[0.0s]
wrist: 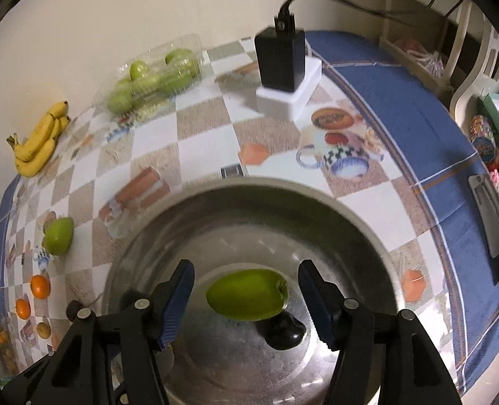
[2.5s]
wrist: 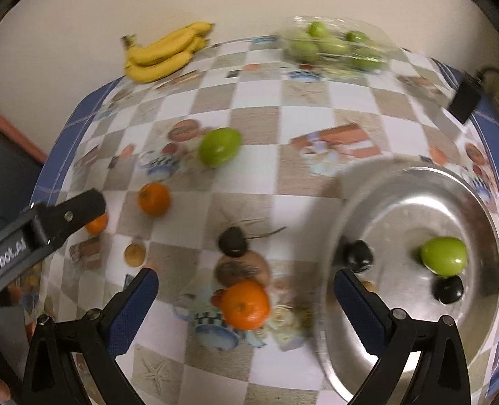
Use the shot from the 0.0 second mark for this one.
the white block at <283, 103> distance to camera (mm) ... 196
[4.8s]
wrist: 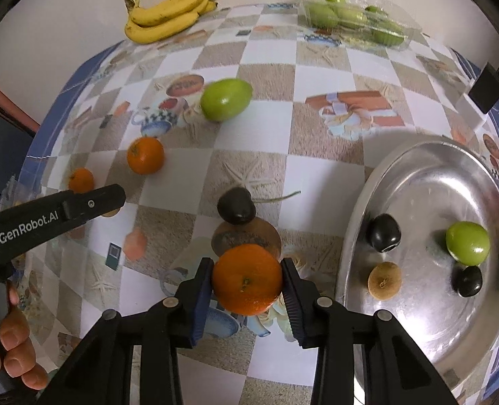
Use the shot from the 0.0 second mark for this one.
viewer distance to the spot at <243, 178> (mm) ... 156
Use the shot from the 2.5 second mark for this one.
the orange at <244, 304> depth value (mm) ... 138
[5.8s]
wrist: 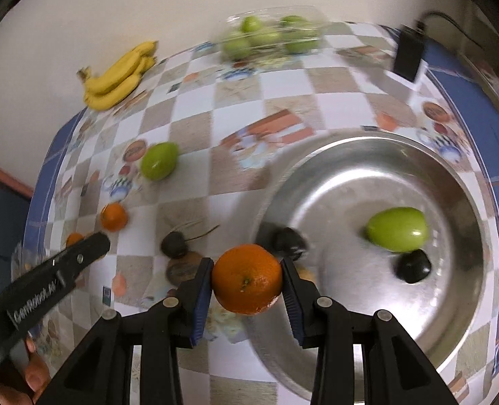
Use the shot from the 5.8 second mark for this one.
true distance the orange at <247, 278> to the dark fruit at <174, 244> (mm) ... 113
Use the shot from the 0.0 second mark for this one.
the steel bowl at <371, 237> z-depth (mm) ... 123
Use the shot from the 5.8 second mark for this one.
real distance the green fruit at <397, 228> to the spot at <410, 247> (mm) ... 21
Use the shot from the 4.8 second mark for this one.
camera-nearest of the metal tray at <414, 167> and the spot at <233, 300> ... spot at <233, 300>
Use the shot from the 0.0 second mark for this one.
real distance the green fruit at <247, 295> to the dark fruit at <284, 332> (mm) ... 37
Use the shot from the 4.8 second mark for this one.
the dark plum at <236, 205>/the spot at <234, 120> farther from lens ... spot at <234, 120>
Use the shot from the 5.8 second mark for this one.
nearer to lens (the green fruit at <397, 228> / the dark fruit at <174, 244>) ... green fruit
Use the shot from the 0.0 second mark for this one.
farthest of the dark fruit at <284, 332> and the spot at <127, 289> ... spot at <127, 289>
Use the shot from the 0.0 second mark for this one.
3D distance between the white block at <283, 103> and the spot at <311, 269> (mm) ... 167
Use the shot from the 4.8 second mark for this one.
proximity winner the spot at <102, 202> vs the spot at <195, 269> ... spot at <102, 202>
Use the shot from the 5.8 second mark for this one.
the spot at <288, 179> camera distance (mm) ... 164
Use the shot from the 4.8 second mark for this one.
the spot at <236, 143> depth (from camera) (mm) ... 179
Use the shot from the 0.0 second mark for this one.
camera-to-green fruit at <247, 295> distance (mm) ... 119
